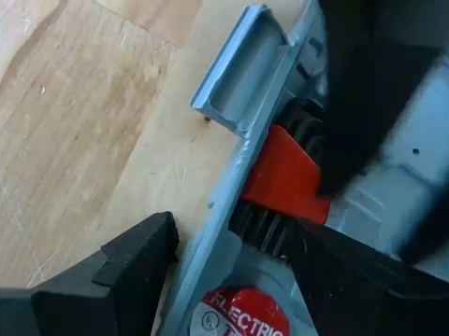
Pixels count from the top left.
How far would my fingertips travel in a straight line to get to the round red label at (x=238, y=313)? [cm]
3.0 centimeters
